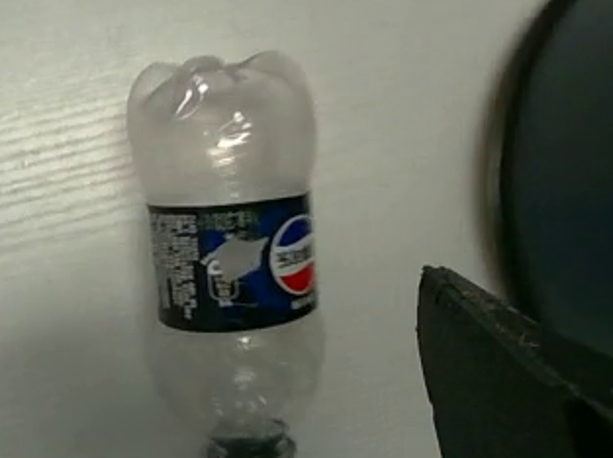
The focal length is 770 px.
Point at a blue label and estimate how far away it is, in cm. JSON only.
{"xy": [235, 267], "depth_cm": 24.3}
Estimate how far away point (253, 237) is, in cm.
24.2
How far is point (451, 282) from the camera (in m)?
0.133
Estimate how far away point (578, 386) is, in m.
0.086
